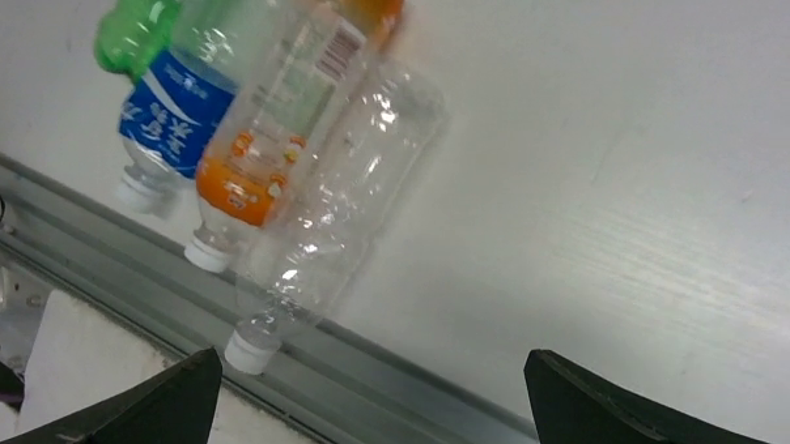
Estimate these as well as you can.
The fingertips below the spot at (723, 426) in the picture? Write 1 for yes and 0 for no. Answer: 0.
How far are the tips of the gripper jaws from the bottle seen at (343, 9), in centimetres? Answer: 23.2 cm, roughly.
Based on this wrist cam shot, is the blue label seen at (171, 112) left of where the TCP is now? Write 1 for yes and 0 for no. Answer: 1
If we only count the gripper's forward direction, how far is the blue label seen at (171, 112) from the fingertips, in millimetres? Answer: 225 mm more.
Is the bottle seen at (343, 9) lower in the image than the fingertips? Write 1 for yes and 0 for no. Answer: 0.
